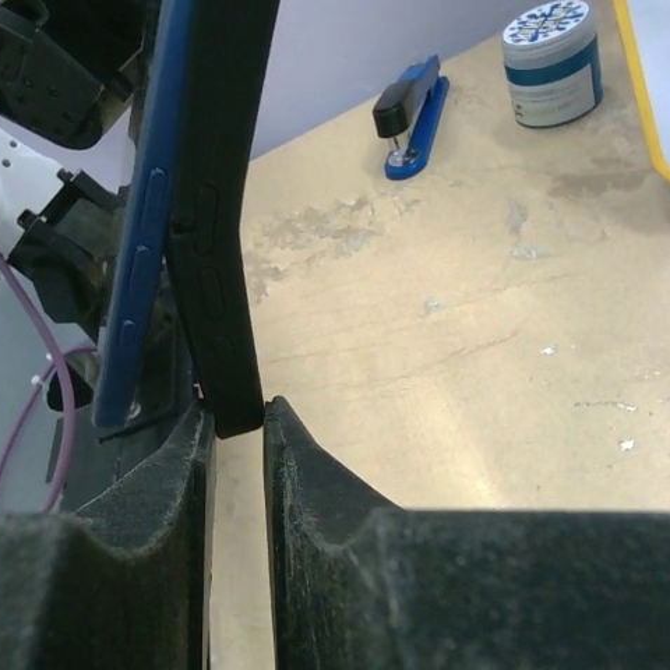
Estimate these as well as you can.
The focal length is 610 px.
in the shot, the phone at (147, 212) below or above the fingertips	above
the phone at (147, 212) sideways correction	1.5 centimeters to the left
